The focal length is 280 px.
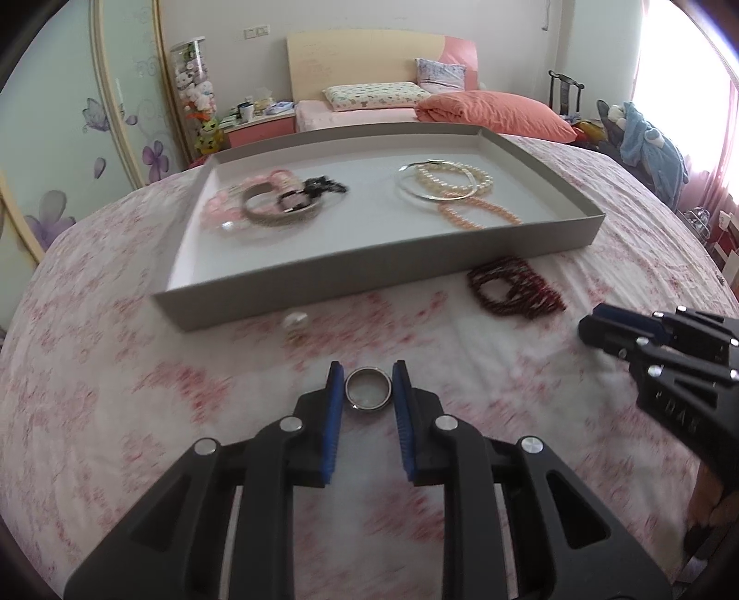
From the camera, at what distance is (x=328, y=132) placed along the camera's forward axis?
0.859 ft

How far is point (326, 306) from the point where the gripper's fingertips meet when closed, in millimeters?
46

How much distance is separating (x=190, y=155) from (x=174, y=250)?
2.19 meters

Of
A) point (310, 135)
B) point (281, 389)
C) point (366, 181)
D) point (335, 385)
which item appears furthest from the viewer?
point (310, 135)

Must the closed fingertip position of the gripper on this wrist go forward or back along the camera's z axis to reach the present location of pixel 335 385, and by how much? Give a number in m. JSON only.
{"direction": "back", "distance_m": 0.032}

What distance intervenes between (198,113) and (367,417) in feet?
6.88

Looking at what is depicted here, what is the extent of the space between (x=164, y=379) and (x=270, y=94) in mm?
2148

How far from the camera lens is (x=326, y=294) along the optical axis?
151mm

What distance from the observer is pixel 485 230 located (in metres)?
0.14

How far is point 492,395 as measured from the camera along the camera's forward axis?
4.72 inches

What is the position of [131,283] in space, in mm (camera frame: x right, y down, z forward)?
(-192, -15, 170)

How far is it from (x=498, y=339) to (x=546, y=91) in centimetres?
331.2

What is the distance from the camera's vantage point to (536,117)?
3.026 feet

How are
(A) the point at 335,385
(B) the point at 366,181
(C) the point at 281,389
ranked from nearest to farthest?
(A) the point at 335,385 → (C) the point at 281,389 → (B) the point at 366,181

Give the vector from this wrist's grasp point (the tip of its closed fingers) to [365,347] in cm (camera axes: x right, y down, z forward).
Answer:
(-0.1, -1.2, 0.8)

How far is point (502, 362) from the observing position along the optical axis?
0.13 metres

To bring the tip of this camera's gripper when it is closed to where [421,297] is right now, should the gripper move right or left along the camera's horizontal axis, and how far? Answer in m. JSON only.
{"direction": "right", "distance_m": 0.030}

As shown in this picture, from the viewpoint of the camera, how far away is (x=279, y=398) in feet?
0.40

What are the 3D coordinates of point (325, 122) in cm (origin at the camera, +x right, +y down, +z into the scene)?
(-22.3, -93.8, 126.5)

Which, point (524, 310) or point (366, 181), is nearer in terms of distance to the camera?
point (524, 310)

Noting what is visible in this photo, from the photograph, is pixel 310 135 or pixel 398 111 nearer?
pixel 310 135

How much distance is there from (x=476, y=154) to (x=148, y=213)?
1.291 feet

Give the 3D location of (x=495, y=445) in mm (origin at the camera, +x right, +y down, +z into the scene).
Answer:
(36, 41, 68)

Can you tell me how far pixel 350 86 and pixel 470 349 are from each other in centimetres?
203.9

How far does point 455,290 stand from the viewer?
160mm

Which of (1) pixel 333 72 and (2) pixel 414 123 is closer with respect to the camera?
(2) pixel 414 123

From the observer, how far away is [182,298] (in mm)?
122
